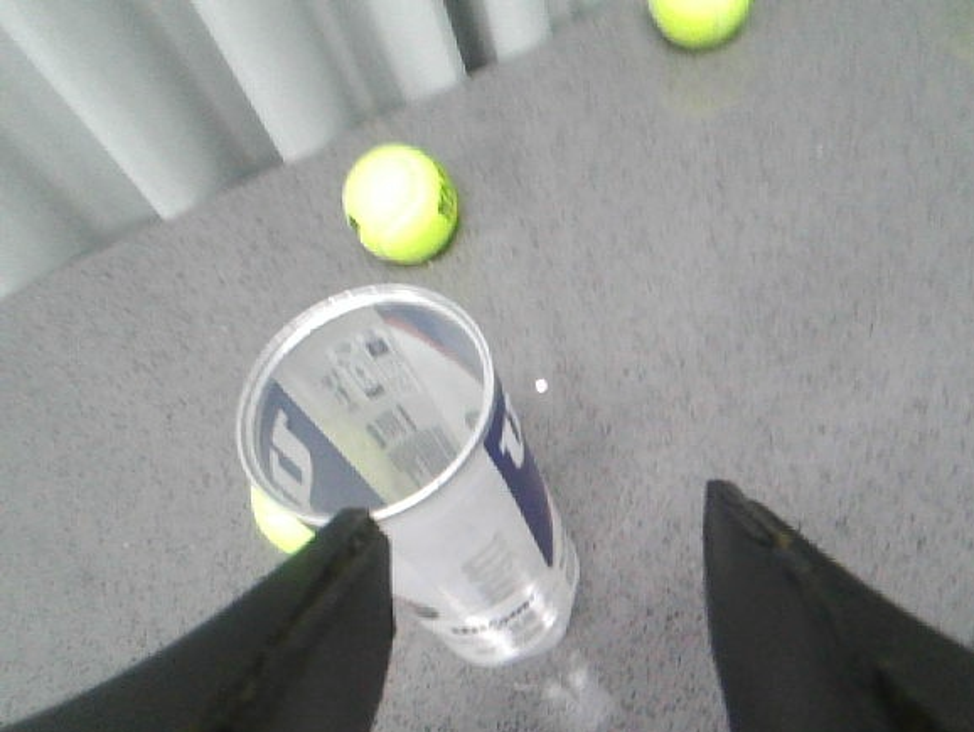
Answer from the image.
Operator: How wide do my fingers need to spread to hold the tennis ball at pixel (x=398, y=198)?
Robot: About 70 millimeters.
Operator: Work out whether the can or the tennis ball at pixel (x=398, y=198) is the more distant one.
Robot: The tennis ball.
